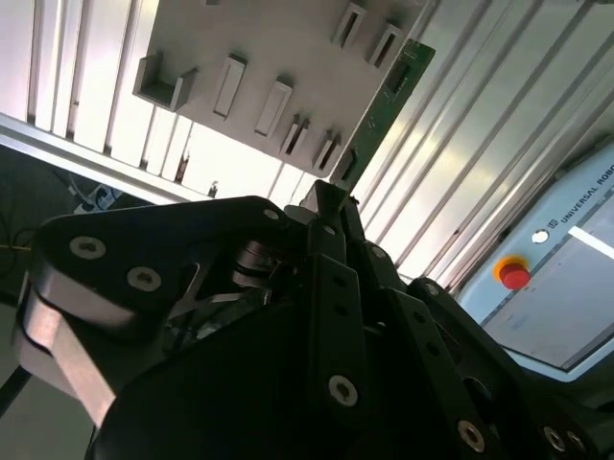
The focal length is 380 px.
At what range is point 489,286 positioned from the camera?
0.443 metres

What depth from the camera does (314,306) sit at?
83 mm

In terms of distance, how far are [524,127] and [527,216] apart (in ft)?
0.303

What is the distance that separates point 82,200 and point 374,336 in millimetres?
1483

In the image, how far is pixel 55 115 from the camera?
15.33 inches

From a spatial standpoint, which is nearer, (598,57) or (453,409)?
(453,409)

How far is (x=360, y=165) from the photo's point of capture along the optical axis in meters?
0.166

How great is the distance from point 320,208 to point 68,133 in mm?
379

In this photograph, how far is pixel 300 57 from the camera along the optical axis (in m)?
0.344

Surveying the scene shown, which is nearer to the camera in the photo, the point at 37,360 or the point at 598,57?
the point at 37,360

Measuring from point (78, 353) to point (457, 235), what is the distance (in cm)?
44.0

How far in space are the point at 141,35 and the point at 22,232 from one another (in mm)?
1444

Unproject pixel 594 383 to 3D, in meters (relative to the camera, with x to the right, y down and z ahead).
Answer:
(1.447, 0.786, 1.884)

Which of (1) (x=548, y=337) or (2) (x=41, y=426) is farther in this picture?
(2) (x=41, y=426)

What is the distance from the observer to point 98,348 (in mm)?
68

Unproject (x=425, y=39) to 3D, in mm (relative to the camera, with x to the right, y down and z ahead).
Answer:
(108, -170, 341)

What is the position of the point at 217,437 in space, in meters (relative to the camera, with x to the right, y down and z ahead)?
(-0.013, 0.032, 0.057)

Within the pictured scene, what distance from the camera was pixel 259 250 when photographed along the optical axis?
112mm

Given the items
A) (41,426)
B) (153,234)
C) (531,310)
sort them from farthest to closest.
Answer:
(41,426)
(531,310)
(153,234)

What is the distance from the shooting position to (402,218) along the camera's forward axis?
1.440 ft

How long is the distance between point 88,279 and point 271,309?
37 mm

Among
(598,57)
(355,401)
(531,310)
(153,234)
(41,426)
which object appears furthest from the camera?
(41,426)

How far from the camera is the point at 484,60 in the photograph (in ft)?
1.141
